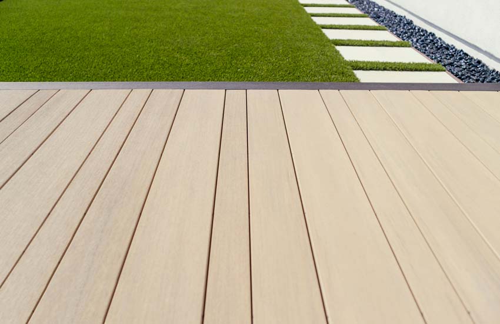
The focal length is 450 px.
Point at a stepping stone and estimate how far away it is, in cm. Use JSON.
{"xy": [405, 77], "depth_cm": 237.6}
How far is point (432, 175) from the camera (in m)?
1.573
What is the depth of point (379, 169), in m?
1.593
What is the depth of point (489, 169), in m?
1.601
